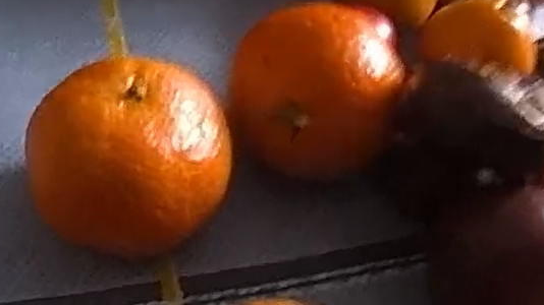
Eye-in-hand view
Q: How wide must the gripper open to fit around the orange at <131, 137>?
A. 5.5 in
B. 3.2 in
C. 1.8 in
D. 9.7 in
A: C
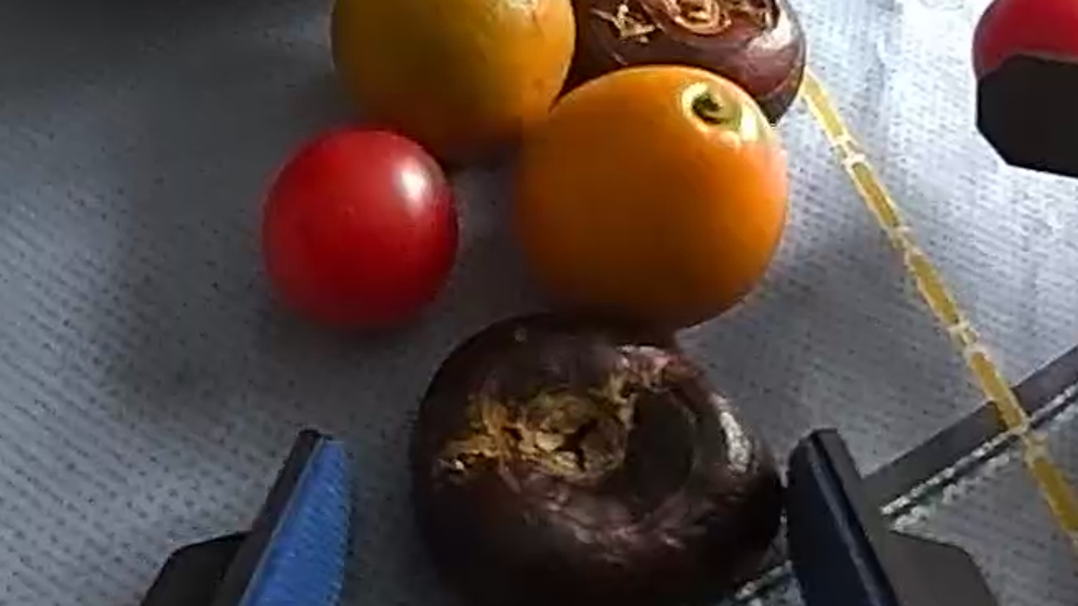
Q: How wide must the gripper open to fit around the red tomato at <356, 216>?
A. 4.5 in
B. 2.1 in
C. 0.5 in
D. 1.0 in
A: D
